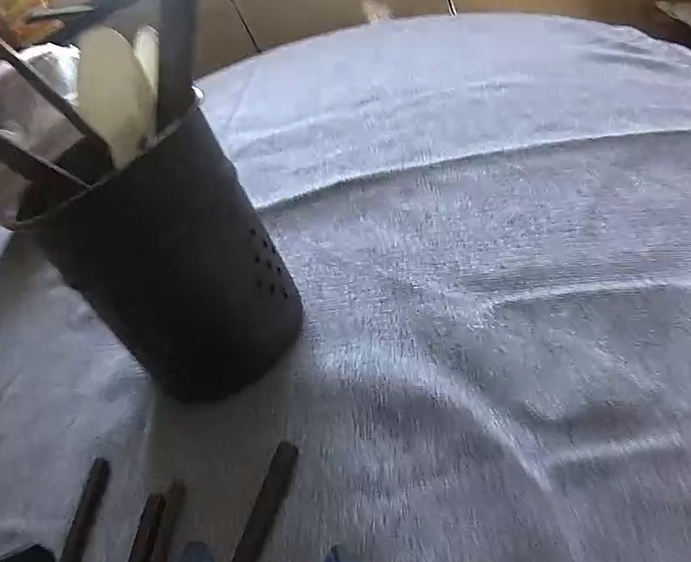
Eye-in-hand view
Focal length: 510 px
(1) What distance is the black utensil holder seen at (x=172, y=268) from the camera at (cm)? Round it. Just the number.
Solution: 16
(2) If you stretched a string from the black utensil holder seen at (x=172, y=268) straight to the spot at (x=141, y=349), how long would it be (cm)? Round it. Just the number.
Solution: 4
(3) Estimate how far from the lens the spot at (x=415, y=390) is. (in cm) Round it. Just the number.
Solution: 17
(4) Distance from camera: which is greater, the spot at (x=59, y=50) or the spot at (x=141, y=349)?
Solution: spot at (x=59, y=50)
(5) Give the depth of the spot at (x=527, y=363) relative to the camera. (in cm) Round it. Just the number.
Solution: 17
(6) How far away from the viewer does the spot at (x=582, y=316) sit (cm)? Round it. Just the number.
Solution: 18
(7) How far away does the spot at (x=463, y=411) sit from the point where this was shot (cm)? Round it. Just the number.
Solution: 16
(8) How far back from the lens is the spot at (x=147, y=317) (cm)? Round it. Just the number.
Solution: 17
